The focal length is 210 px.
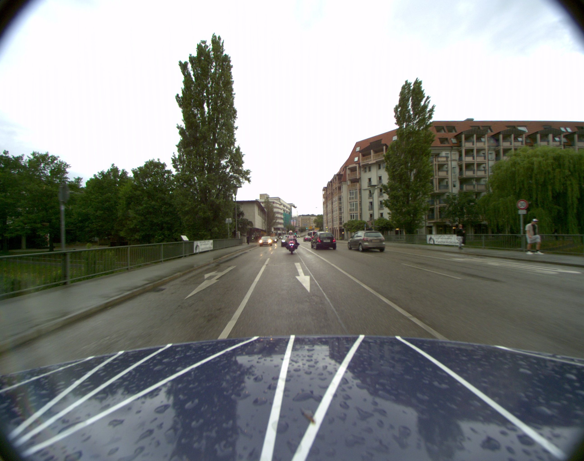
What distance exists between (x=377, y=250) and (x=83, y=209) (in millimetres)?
37916

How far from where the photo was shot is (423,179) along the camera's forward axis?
29675mm

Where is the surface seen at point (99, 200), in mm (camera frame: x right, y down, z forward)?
(-26569, -4398, 28177)

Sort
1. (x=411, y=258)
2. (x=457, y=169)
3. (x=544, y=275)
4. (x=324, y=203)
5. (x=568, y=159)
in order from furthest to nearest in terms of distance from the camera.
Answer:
1. (x=324, y=203)
2. (x=457, y=169)
3. (x=568, y=159)
4. (x=411, y=258)
5. (x=544, y=275)

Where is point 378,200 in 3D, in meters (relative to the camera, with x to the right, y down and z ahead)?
(19.12, -7.22, 46.02)

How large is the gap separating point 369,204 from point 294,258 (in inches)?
1586

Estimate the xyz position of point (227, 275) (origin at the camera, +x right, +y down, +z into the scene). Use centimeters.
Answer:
(-262, 171, 822)

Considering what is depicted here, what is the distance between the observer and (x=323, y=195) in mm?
75426

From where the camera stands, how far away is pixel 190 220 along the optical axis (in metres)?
27.0

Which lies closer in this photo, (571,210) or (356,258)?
(356,258)

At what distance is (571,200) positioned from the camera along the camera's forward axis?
89.7 ft

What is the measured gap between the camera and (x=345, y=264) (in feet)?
31.5

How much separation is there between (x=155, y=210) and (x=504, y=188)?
174 feet

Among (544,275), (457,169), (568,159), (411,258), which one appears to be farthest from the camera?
(457,169)

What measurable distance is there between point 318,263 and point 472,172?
46.1 meters

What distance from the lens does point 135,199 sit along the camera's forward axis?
27560mm

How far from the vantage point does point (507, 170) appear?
1184 inches

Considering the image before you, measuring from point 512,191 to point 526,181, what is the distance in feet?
7.33

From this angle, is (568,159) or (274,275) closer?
(274,275)

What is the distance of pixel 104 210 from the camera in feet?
94.1

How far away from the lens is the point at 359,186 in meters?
47.6

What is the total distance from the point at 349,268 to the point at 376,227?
113 ft

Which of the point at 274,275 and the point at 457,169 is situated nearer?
the point at 274,275
